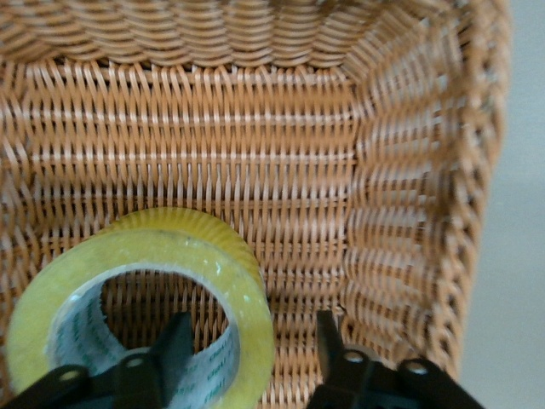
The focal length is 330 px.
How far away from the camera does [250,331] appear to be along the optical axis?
14.3 cm

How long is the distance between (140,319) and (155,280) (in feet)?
0.09

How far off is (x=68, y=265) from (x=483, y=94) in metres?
0.17

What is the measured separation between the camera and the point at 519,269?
218 millimetres

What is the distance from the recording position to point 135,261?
5.20 inches

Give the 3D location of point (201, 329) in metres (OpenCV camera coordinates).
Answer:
(-0.045, 0.075, 0.200)

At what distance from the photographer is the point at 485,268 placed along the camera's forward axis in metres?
0.21

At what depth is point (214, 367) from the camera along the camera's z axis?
0.570 ft

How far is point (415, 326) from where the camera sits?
14.6 cm

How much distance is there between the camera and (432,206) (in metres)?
0.14

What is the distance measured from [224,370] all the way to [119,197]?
10.7cm

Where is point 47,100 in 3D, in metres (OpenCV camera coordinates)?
(-0.116, -0.054, 0.166)

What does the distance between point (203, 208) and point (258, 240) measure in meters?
0.04

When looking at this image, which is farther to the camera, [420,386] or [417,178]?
[417,178]

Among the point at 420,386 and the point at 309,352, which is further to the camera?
the point at 309,352

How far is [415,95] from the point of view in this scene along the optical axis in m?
0.14

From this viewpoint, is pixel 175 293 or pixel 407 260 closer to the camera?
pixel 407 260
